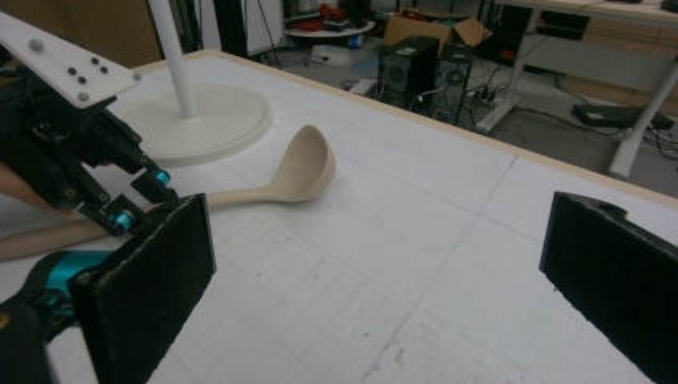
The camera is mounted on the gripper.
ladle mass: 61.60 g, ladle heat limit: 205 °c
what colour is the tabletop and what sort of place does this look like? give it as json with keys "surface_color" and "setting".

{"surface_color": "white", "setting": "lab or workshop"}

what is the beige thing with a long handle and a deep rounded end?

it's a ladle.

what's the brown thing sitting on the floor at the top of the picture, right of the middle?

it's an open cardboard box.

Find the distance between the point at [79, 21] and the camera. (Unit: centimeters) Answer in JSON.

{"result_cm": 160.1}

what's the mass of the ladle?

the ladle's mass is 61.60 g.

